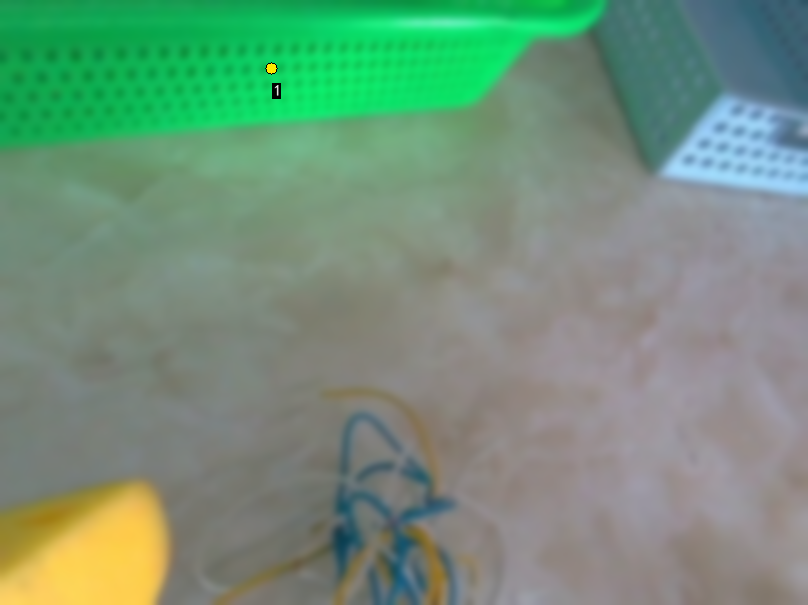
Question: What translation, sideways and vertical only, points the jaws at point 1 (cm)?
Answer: left by 10.2, then up by 1.9

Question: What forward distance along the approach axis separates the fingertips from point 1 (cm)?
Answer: 22.9

